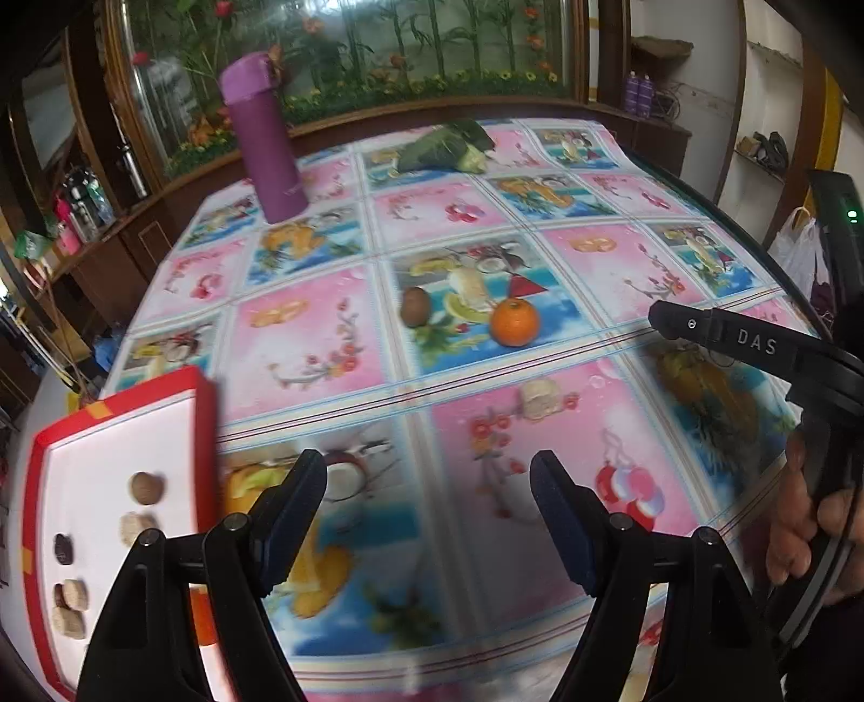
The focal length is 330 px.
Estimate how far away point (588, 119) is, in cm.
100.3
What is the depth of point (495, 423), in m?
0.181
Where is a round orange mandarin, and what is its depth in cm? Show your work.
Position in the image: (514, 323)
Endpoints: (506, 347), (522, 299)
Size in the image = √((522 - 506)² + (347 - 299)²) = 51 px
Real size ≈ 3.1 cm
Distance = focal length · real size / size in the image = 330 · 3.1 / 51 = 20.1 cm
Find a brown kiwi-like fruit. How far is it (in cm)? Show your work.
Position in the image: (414, 306)
Endpoints: (415, 287), (415, 328)
Size in the image = 328 - 287 = 41 px
Real size ≈ 2.8 cm
Distance = focal length · real size / size in the image = 330 · 2.8 / 41 = 22.5 cm
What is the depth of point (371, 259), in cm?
28.4
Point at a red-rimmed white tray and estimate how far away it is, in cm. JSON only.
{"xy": [203, 427], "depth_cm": 17.3}
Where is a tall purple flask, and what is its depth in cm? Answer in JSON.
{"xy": [265, 141], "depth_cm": 28.3}
